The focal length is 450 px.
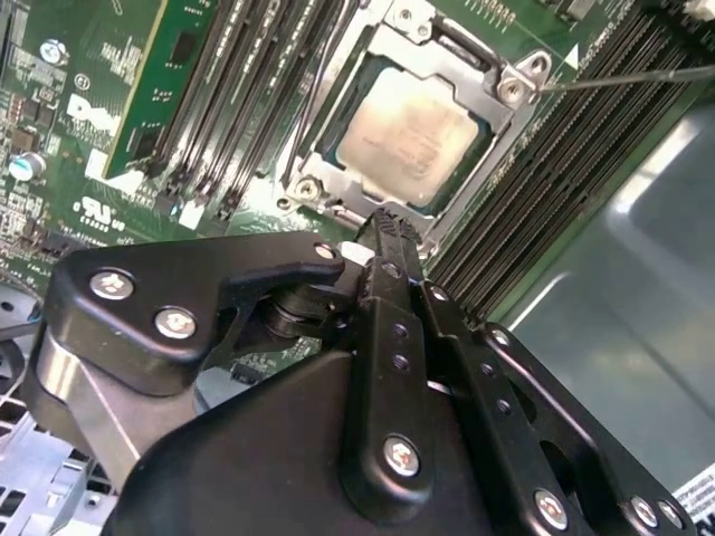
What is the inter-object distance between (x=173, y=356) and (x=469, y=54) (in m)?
0.140

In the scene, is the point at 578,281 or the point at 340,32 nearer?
the point at 340,32

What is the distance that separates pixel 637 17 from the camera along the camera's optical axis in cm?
15.1

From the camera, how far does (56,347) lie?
0.222ft

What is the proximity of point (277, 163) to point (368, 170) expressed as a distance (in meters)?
0.035

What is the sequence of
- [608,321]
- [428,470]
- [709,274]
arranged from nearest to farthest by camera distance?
[428,470], [709,274], [608,321]

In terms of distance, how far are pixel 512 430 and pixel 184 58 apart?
0.141 meters

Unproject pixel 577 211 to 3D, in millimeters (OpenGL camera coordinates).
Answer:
(94, 23, -187)

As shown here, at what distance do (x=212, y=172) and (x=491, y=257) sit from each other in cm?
12.2

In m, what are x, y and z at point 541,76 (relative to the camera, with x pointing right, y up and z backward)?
(0.068, 0.069, -0.161)

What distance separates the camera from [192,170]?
0.553ft

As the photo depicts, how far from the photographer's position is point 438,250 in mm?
194

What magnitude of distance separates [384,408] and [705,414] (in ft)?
0.361

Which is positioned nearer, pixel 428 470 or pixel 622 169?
pixel 428 470

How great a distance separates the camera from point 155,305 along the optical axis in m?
0.070

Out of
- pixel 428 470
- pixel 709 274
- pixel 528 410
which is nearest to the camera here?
pixel 428 470

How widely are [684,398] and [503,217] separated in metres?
0.090

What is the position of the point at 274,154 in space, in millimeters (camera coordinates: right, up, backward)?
(-31, 43, -170)

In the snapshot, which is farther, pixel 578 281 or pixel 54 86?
pixel 578 281

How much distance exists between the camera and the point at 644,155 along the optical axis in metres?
0.178

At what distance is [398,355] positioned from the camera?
3.32 inches

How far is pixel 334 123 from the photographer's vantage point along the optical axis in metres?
0.163

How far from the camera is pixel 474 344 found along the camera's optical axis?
10.1 cm
